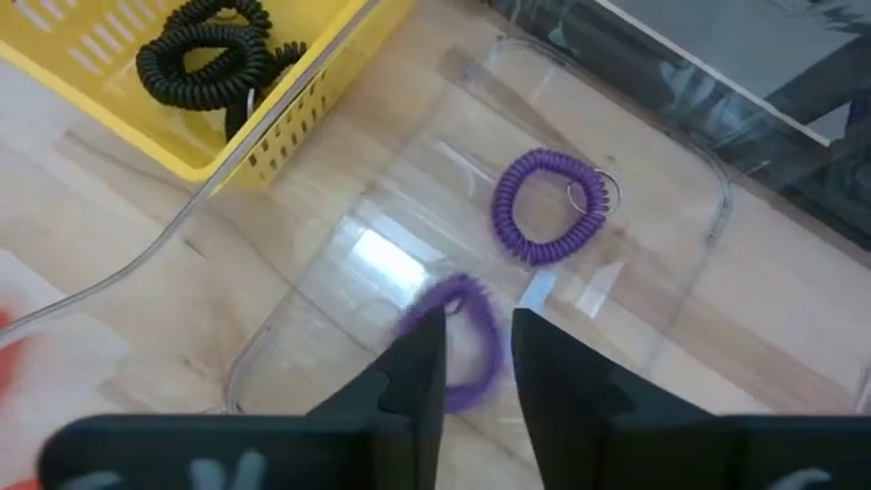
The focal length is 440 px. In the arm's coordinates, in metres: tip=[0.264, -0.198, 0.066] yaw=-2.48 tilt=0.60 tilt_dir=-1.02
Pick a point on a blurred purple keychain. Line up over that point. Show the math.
Blurred purple keychain: at (470, 306)
Spot straight below the gripper: (448, 335)
Gap right in the picture ≈ 0.009 m
Gap up in the picture ≈ 0.012 m
Picture right, in the arm's axes = (cos(yaw), sin(yaw)) = (cos(-2.48), sin(-2.48)) = (-0.789, -0.614)
Picture up, in the arm's axes = (-sin(yaw), cos(yaw)) = (0.614, -0.789)
Move = gap right * picture right + gap up * picture up = 0.009 * (-0.789, -0.614) + 0.012 * (0.614, -0.789) = (0.000, -0.015) m
Target = tip + move = (0.264, -0.198) + (0.000, -0.015) = (0.264, -0.213) m
Length of the move = sqrt(0.000^2 + (-0.015)^2) = 0.015 m
Lined up before moving (within 0.02 m)? 0.015 < 0.02, so yes
